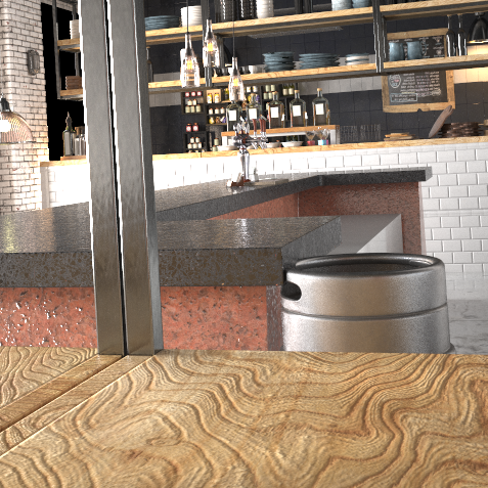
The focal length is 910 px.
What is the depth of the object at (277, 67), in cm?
1024.6
